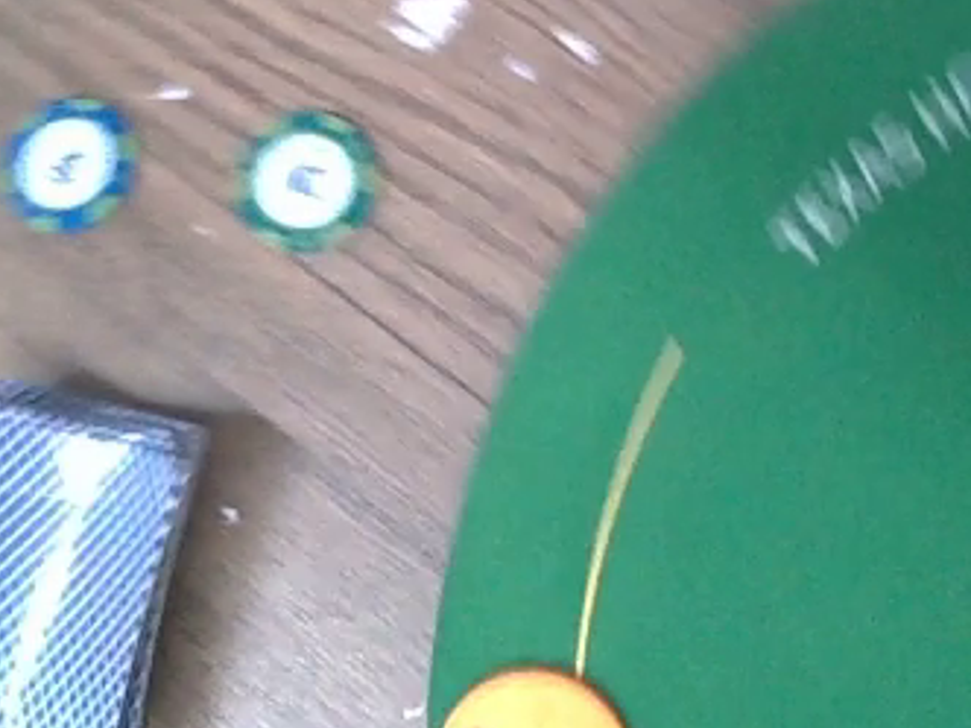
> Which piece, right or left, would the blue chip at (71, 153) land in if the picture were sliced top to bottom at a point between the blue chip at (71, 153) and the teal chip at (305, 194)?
left
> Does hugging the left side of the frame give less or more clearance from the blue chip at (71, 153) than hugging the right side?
less
